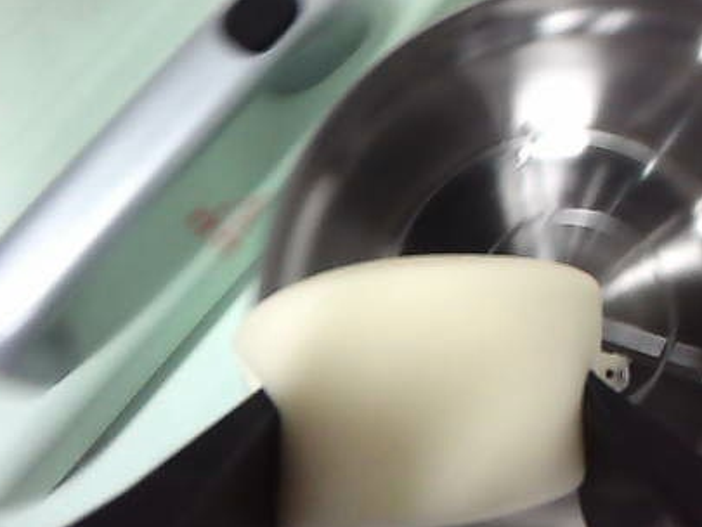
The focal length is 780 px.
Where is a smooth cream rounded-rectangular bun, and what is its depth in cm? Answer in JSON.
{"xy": [422, 378], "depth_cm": 10.6}
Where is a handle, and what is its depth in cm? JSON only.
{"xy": [295, 23], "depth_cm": 20.2}
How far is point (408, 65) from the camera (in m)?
0.182
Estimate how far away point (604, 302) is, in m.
0.218
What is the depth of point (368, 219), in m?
0.201
